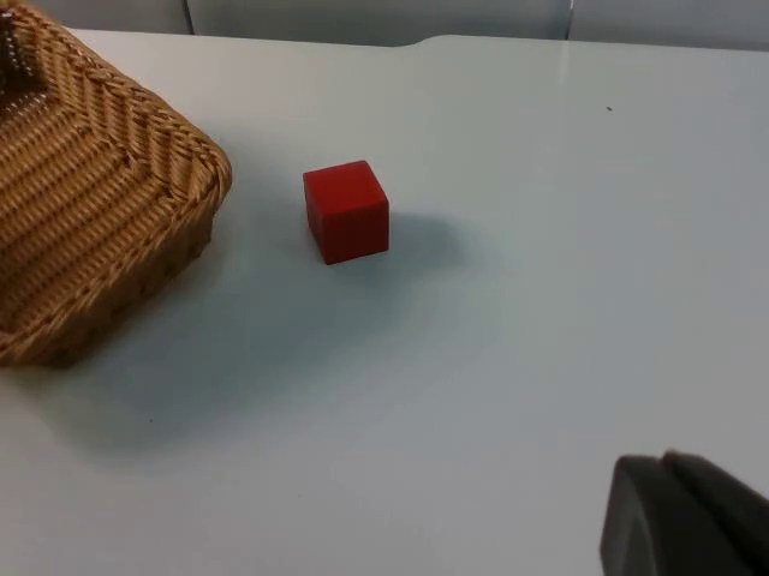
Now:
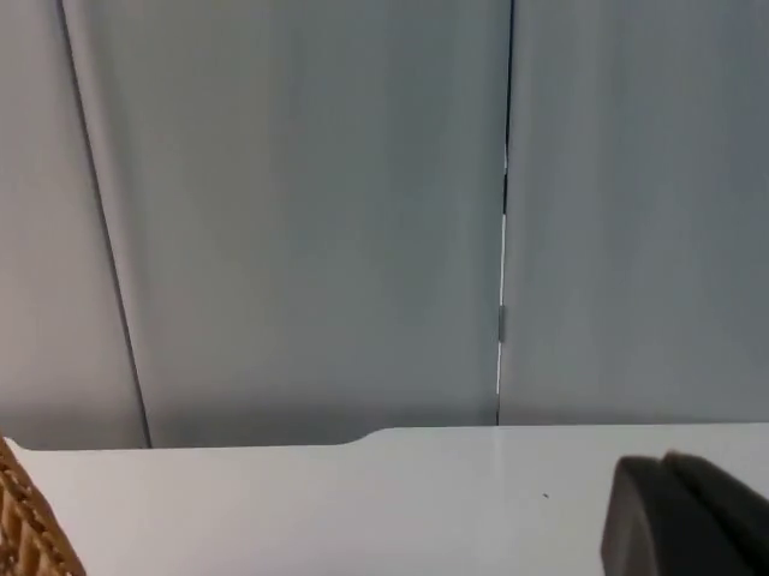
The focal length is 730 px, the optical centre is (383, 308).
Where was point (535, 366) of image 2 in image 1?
out of view
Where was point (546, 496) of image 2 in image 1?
[608, 111]
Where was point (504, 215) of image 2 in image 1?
out of view
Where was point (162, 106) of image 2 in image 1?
out of view
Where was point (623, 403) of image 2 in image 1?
[710, 29]
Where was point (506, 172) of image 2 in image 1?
out of view
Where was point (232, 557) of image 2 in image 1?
[280, 139]
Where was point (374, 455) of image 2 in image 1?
[429, 60]
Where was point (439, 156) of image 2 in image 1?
out of view
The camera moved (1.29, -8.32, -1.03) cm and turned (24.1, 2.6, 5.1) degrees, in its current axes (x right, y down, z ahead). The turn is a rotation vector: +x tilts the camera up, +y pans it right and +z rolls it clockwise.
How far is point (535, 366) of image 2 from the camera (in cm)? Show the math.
Same point in image 1: out of view, so can't triangulate
Depth by eye ≈ 80.2 cm
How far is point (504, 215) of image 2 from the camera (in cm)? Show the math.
Same point in image 1: out of view, so can't triangulate
Depth by eye ≈ 72.2 cm
